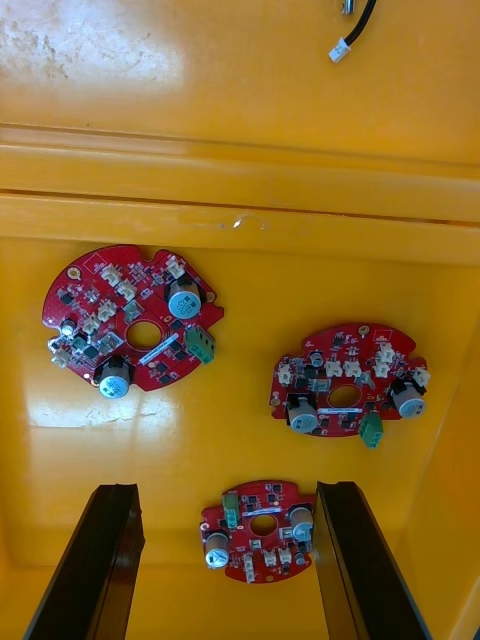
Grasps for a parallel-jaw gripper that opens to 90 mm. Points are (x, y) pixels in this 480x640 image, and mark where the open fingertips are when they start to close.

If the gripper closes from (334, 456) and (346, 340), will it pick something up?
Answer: No

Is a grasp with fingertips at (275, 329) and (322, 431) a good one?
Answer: Yes

